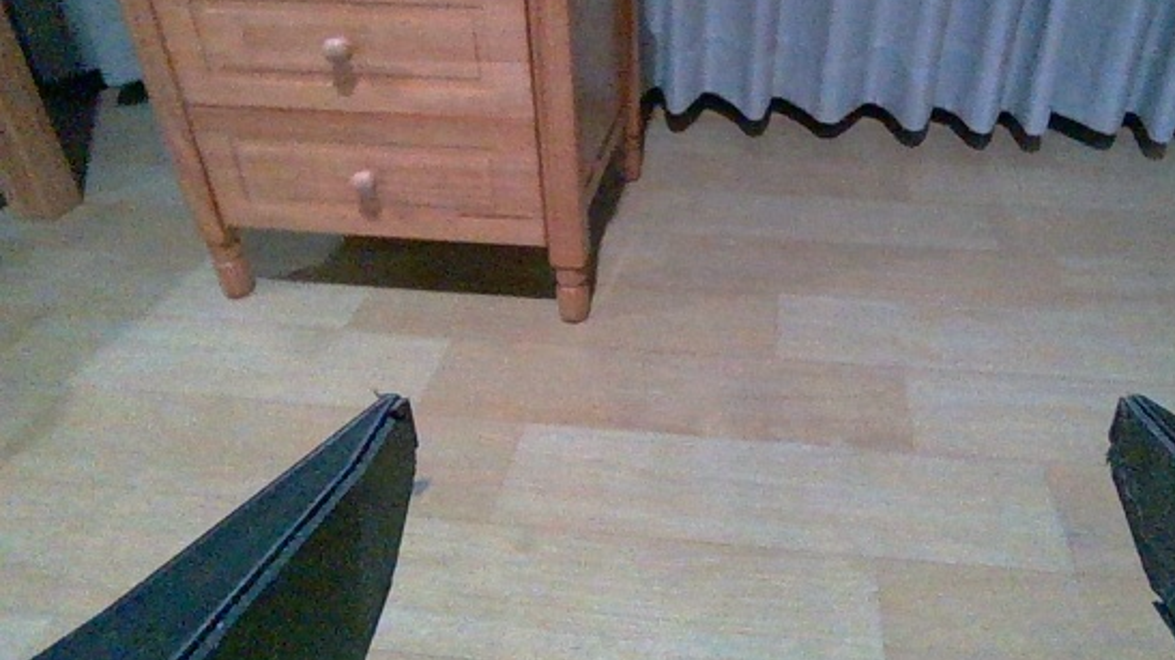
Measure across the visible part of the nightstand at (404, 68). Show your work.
Actual size ≈ 52.4 cm
Edges: (144, 68), (636, 68)
Size in pixels = 636 - 144 = 492 px
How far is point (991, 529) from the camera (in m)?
0.741
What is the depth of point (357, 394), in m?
0.882
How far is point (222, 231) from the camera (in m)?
0.922
